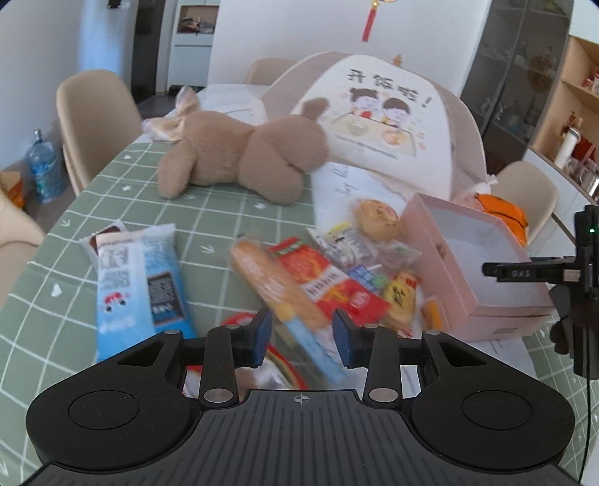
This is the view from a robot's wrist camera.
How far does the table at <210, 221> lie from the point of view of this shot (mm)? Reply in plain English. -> The camera sees the table at <210, 221> at a depth of 328 millimeters.
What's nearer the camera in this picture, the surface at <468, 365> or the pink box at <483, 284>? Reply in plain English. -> Between the surface at <468, 365> and the pink box at <483, 284>, the one closer to the camera is the surface at <468, 365>.
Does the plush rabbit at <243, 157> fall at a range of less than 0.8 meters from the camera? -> Yes
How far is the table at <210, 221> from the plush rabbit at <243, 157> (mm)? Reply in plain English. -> The 3D distance between the table at <210, 221> and the plush rabbit at <243, 157> comes to 93 millimeters.
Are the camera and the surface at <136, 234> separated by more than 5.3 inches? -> Yes
